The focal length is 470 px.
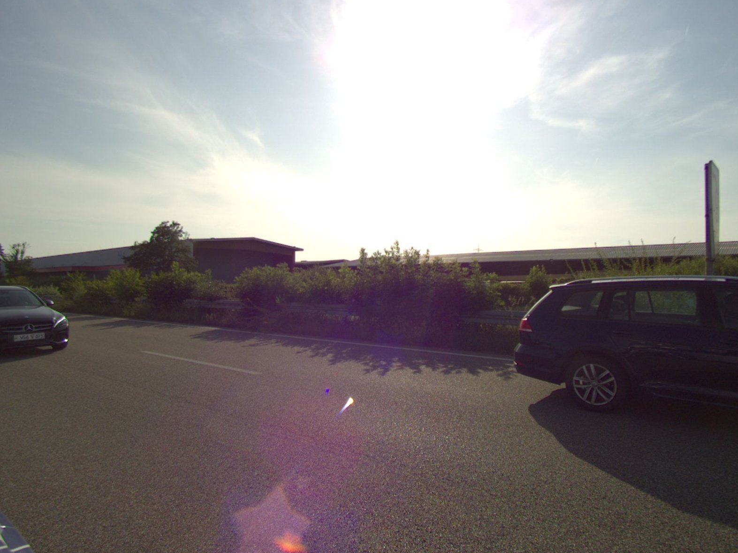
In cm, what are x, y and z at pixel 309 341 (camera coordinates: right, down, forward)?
(-145, 155, 1139)

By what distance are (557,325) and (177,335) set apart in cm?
1105

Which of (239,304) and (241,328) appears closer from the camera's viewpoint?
(241,328)

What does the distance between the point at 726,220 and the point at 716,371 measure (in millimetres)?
5269

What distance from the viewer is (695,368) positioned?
4.63 meters

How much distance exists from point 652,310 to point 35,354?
444 inches

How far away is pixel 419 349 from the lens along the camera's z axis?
990cm

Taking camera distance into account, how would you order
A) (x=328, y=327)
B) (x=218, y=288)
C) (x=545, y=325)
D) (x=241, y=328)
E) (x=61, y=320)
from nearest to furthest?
(x=545, y=325) < (x=328, y=327) < (x=241, y=328) < (x=218, y=288) < (x=61, y=320)

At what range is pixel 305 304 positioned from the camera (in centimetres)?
1387

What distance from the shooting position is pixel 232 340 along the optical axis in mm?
11844

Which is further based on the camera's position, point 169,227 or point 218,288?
point 169,227

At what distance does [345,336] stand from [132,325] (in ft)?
30.0

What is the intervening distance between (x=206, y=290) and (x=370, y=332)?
9.61 meters

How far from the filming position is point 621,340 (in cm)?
503

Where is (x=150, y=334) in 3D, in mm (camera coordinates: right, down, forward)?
(-6459, 1659, 13596)

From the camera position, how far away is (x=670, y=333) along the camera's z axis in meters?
4.85

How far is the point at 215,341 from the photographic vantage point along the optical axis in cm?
1162

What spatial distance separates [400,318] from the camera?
1128cm

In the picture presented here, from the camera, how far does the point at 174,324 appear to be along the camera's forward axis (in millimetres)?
16961

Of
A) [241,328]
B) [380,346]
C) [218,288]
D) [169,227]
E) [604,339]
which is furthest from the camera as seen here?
[169,227]

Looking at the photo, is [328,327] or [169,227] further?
[169,227]

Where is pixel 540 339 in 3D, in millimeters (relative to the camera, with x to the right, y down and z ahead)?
(1991, 714, 5519)

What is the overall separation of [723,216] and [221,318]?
14301 millimetres
